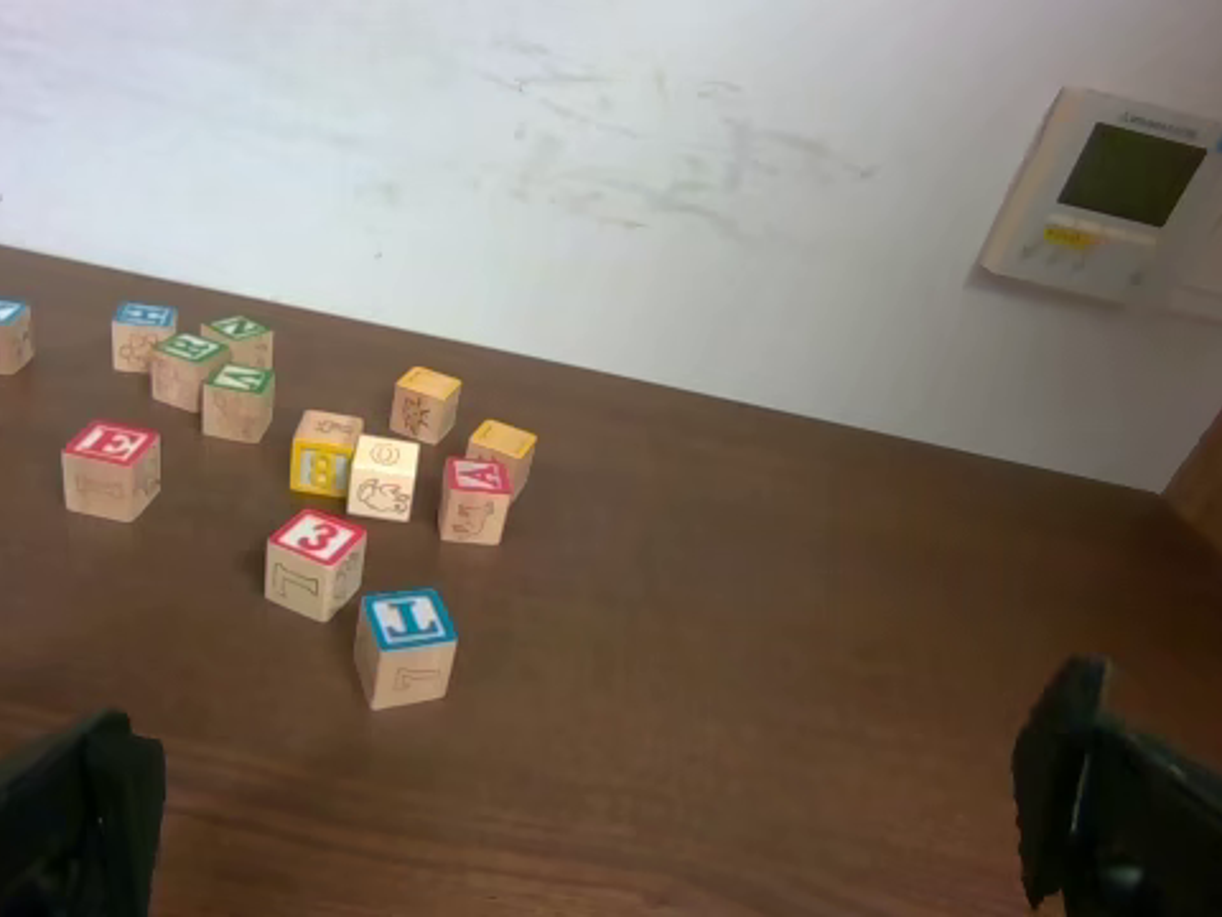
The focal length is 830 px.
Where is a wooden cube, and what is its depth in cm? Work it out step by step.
Pixel: (110, 457)
Opposite edges: (101, 514), (121, 425)
Span in pixels = √((121 - 101)² + (514 - 425)²) = 91 px
True span ≈ 4.0 cm
Distance = focal length · true span / span in pixels = 830 · 4.0 / 91 = 36.5 cm
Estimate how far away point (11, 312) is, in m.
0.440
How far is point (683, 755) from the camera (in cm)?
32.4
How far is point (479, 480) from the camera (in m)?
0.405
